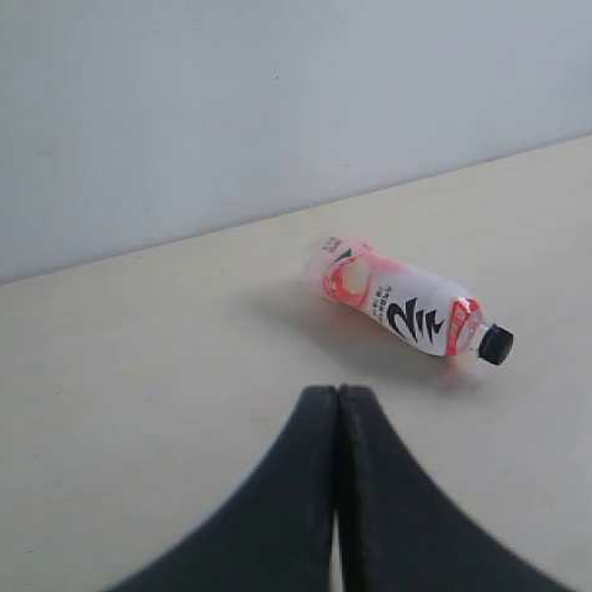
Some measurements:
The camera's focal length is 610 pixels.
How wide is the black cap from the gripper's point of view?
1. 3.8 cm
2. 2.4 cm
2.
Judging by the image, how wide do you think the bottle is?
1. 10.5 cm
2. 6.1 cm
2.
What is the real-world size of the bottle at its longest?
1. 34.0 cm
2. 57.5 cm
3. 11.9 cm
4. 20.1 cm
4.
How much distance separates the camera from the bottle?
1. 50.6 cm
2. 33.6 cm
1.
